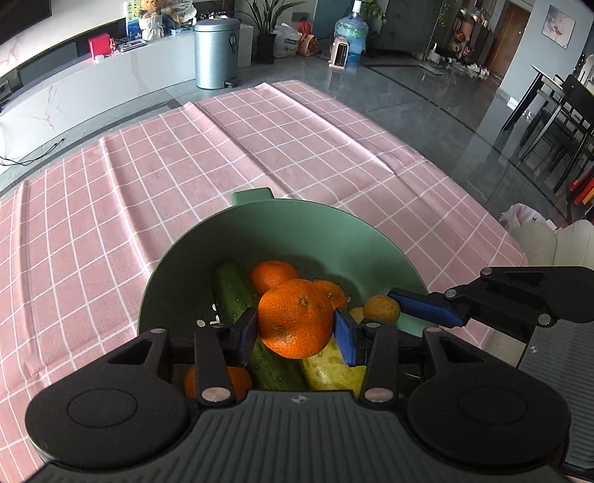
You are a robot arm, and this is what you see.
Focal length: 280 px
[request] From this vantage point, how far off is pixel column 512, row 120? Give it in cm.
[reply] Around 180.9 centimeters
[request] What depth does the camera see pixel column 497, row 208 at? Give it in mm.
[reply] Around 1111 millimeters
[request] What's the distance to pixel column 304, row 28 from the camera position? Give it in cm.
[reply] Around 170.6 centimeters
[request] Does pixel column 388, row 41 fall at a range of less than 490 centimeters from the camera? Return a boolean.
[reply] True
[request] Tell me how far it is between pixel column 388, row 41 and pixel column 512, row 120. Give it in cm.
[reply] Around 142.6 centimeters
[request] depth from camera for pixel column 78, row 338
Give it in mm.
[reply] Around 193 millimeters
